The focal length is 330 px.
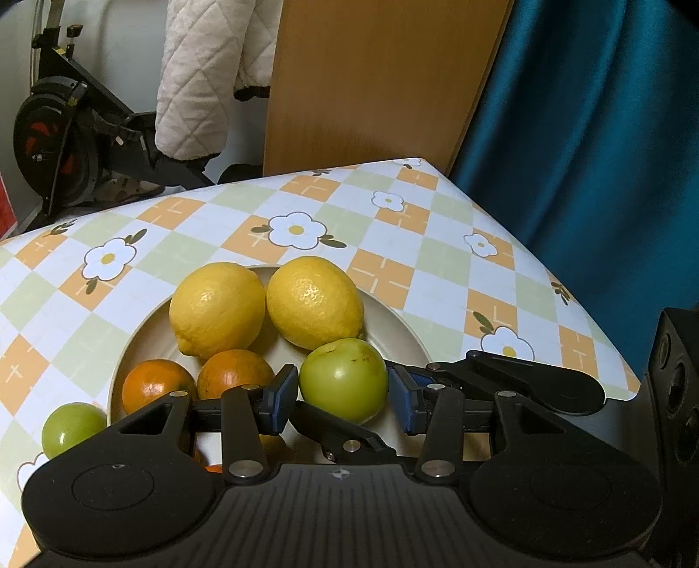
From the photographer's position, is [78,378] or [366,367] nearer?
[366,367]

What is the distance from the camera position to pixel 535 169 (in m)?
0.42

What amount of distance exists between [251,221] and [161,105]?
0.47 m

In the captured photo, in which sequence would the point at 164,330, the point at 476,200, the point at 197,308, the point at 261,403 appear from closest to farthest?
the point at 261,403, the point at 197,308, the point at 164,330, the point at 476,200

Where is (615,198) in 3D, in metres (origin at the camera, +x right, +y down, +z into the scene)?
(0.367, -0.131, 0.310)

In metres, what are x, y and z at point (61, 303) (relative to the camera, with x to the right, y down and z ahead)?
(-0.236, 0.006, 0.199)

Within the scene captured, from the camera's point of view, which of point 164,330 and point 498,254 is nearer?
point 164,330

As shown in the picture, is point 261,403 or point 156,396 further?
point 156,396

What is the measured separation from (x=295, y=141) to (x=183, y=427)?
0.50 m

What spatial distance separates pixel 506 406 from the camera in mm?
86

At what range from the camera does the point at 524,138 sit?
0.41 metres

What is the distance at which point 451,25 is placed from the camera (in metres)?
0.32

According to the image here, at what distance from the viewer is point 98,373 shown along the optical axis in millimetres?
175

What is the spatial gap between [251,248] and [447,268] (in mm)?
185

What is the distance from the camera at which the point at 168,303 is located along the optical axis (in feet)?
0.63

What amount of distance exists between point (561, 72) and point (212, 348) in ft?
1.79

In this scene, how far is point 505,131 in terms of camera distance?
16.58 inches

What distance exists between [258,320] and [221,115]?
564 millimetres

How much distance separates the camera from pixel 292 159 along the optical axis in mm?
509

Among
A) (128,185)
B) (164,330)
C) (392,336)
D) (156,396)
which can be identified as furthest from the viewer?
(128,185)

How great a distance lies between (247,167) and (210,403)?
1.15 meters

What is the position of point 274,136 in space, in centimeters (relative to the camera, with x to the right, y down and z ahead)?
(-10.9, -25.6, 47.5)

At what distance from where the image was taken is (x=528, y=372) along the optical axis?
15.2 centimetres
